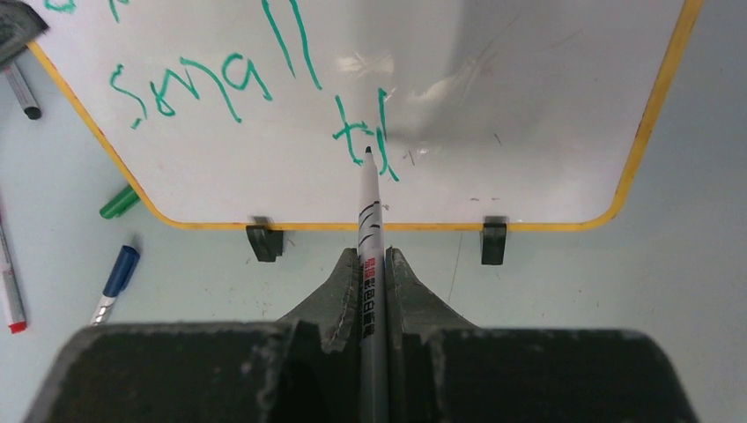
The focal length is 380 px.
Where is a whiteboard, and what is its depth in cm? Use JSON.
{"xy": [491, 92], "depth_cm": 18.1}
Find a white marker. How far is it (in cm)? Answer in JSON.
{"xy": [366, 257], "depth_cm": 12.5}
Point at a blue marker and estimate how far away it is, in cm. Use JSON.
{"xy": [128, 257], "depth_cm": 30.1}
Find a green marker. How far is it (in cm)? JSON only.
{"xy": [125, 200], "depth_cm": 30.5}
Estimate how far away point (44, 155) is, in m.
0.334
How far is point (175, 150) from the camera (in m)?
0.230
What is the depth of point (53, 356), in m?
0.318
